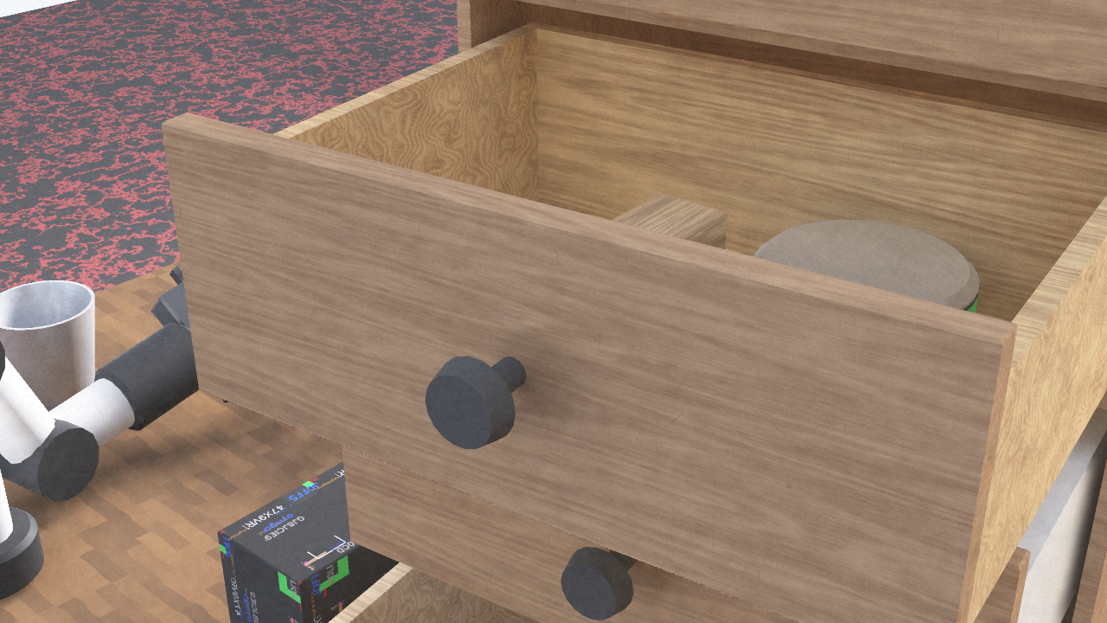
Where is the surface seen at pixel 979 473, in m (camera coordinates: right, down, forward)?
(0.106, 0.041, 0.348)

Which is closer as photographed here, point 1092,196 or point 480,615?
point 1092,196

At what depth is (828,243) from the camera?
1.779 feet

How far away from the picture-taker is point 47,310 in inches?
47.60

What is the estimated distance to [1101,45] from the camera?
0.46m

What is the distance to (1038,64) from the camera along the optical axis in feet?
1.54

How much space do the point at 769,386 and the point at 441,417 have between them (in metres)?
0.10

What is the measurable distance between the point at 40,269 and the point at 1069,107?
10.134 feet

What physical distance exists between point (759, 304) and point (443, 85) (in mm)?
255

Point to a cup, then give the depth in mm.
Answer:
(52, 347), 1142 mm

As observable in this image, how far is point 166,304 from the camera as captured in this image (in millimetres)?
1125

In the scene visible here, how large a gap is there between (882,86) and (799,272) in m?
0.22

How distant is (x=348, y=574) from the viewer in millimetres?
708

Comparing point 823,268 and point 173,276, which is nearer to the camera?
point 823,268

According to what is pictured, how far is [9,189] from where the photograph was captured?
3.84m

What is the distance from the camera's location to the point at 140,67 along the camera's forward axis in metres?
4.79

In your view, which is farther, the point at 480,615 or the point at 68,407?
the point at 68,407

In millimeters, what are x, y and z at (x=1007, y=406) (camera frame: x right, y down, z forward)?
(119, 25, 365)
